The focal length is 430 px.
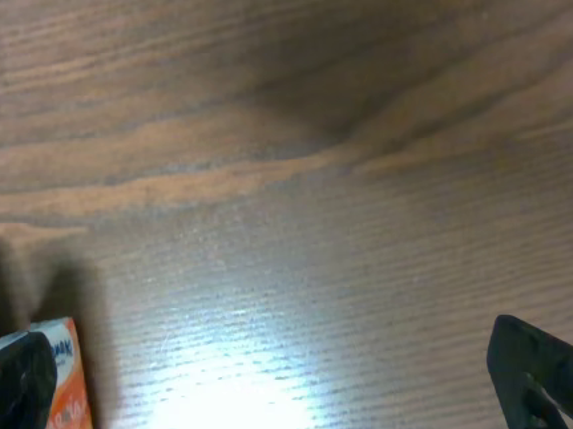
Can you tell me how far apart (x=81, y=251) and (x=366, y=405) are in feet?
0.533

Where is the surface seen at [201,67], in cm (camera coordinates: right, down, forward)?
(-4.3, -7.4, 21.2)

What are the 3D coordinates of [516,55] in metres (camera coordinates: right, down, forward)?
(0.108, -0.075, 0.207)

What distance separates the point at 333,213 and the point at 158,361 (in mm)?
116

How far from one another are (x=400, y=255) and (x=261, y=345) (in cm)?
8.2

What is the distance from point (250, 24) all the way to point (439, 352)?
7.27 inches

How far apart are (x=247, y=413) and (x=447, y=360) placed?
3.98 inches

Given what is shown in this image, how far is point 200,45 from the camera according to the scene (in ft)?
0.694

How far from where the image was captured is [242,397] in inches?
8.53

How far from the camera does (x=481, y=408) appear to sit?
21.3cm

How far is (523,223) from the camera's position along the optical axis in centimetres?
20.9

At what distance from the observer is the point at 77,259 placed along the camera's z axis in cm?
21.7

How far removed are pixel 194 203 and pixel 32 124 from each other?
96 millimetres

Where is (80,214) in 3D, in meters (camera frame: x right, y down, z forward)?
(-0.107, 0.000, 0.216)

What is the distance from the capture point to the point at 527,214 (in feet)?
0.686

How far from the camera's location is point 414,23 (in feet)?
0.683

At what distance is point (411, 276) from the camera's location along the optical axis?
0.212 meters

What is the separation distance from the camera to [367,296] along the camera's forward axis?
213mm
